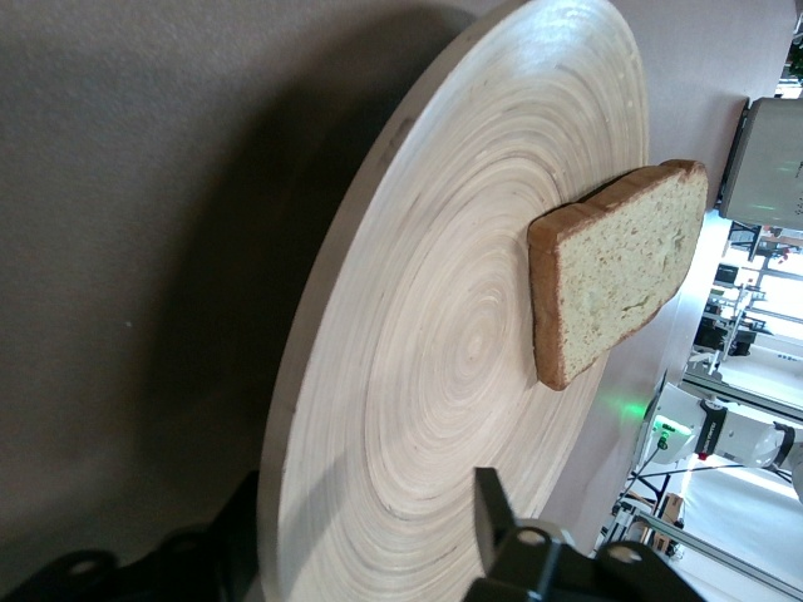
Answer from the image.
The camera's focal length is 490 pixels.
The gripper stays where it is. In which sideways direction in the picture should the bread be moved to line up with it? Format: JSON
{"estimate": "left"}
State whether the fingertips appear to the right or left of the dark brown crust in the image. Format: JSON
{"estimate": "left"}
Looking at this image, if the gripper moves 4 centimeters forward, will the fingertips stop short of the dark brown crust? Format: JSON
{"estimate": true}
